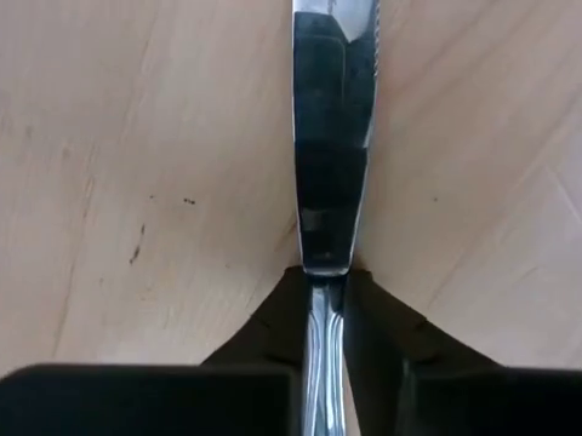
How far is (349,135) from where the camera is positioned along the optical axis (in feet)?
0.250

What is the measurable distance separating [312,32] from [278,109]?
1.5 cm

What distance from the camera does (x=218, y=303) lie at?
0.323ft

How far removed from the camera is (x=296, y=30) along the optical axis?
71 millimetres

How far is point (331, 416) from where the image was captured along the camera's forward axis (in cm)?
10.2

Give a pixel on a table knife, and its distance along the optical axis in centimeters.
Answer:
(334, 133), 7.6 centimeters

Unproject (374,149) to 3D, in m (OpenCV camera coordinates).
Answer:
(0.017, -0.014, 0.080)

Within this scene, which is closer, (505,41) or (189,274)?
(505,41)

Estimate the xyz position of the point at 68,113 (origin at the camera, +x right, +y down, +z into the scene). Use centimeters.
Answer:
(-4.8, -2.2, 8.2)

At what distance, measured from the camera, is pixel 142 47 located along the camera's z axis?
0.250 feet

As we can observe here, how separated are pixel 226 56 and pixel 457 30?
0.044m

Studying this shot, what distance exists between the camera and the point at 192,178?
3.39 inches

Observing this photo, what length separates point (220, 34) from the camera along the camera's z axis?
7.5 centimetres

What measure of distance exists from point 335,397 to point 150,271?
5.6 centimetres

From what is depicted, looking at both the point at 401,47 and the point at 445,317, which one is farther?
the point at 445,317

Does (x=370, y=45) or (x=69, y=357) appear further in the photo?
(x=69, y=357)

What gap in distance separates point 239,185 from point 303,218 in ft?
0.053

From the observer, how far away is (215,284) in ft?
0.316
